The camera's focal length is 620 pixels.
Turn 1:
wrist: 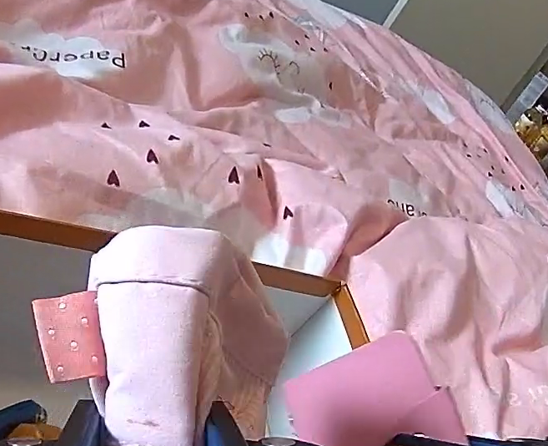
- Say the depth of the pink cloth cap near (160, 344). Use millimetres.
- Approximately 131 mm.
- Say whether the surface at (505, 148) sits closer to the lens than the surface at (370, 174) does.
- No.
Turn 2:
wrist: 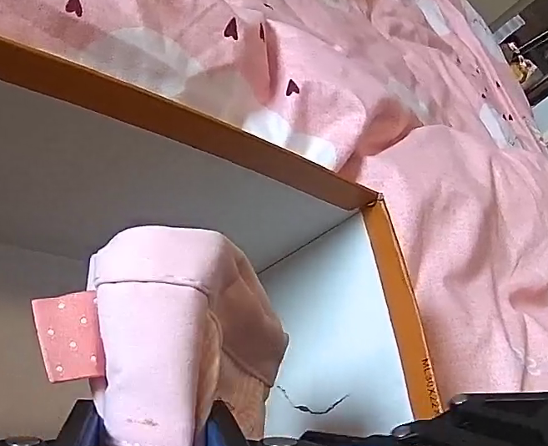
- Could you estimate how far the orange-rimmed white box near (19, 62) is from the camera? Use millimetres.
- Approximately 178 mm.
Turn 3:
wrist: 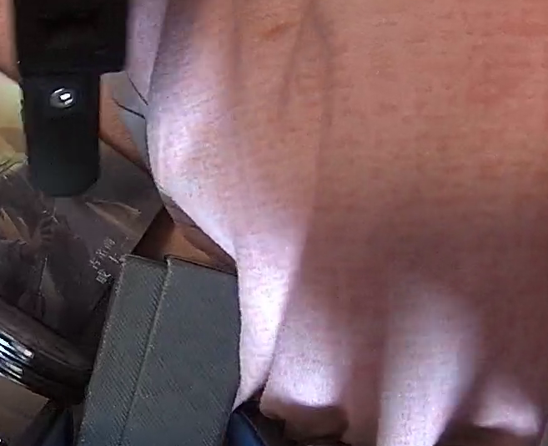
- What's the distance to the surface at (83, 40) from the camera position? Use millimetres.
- Approximately 92 mm.
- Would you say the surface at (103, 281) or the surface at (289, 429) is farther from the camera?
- The surface at (103, 281).
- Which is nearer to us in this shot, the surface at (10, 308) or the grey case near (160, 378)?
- The grey case near (160, 378).
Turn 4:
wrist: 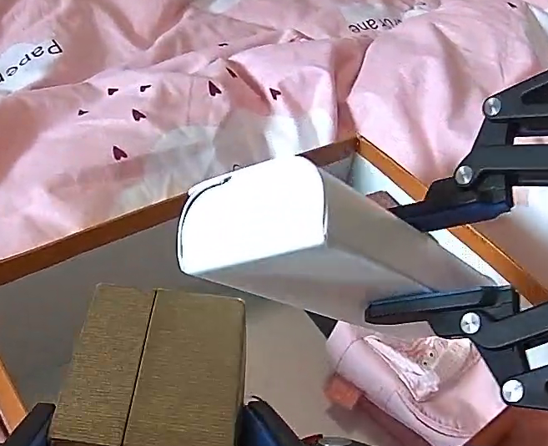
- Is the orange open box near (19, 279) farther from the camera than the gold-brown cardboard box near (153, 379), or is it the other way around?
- The orange open box.
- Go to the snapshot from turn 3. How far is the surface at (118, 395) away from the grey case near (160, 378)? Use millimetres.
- Approximately 10 mm.
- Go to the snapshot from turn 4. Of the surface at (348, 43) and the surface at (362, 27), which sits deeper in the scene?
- The surface at (362, 27).
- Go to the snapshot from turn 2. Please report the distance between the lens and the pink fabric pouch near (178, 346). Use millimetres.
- Approximately 131 mm.
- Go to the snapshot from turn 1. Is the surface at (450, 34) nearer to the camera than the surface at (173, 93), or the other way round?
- The surface at (173, 93).
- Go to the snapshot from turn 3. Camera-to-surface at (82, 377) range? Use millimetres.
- Approximately 148 mm.
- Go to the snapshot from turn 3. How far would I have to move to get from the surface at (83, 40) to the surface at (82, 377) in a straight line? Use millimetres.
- Approximately 90 mm.
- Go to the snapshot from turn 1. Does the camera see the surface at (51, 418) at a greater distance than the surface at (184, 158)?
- No.
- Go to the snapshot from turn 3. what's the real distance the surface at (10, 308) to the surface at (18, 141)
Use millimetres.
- Approximately 48 mm.
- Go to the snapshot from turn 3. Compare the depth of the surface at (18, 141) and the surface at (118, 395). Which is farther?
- The surface at (18, 141).
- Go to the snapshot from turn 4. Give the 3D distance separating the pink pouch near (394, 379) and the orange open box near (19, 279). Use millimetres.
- Approximately 226 mm.
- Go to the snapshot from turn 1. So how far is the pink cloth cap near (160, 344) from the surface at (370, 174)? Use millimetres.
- Approximately 722 mm.
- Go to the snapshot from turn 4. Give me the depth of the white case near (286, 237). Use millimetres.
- Approximately 179 mm.
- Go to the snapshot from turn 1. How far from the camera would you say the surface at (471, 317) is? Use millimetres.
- Approximately 558 mm.
